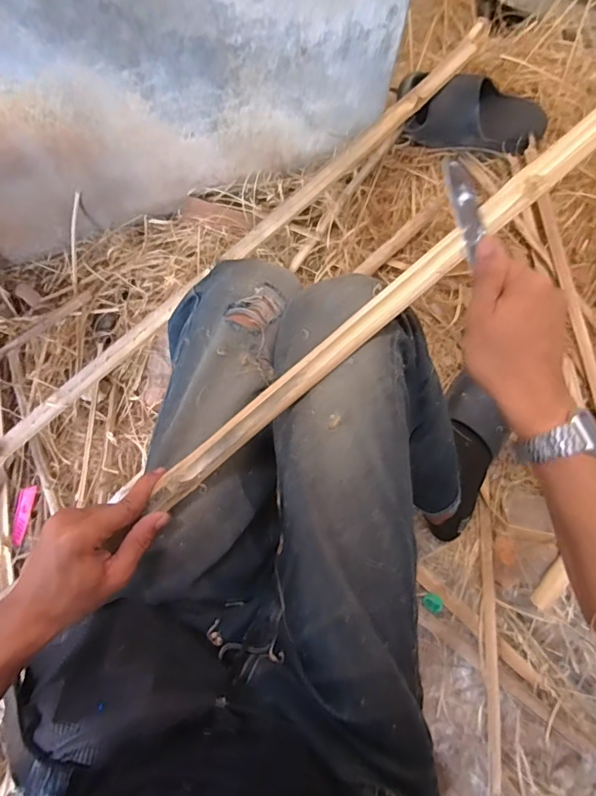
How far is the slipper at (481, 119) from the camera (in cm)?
86.3
